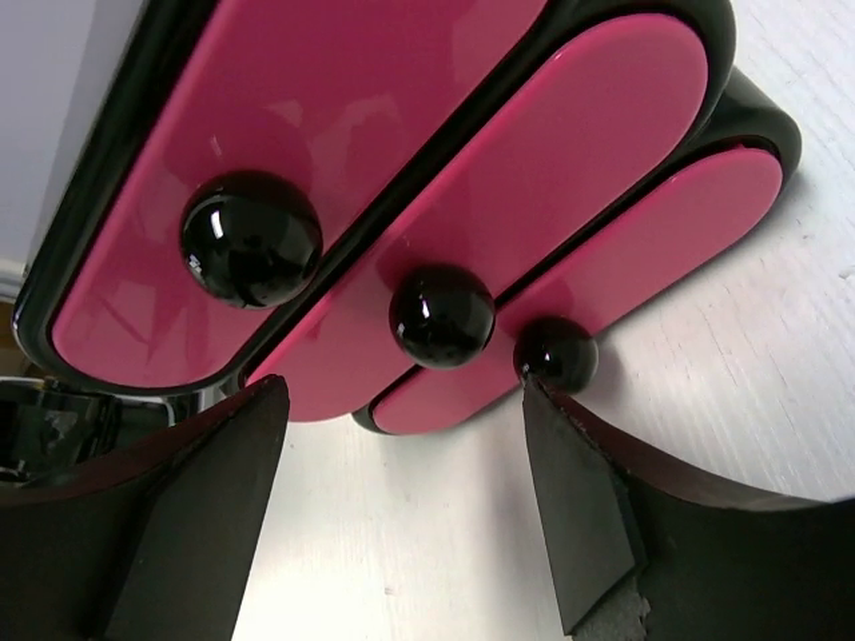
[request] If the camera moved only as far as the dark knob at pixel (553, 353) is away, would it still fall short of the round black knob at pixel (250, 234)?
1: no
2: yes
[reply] 1
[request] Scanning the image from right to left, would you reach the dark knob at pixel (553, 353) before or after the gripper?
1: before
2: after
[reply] 1
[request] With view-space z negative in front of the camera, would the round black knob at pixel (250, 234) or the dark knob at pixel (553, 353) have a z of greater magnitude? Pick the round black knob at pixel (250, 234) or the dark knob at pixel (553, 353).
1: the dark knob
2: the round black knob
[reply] 1
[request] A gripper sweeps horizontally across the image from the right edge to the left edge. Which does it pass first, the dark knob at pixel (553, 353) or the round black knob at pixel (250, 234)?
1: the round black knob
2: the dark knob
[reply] 2
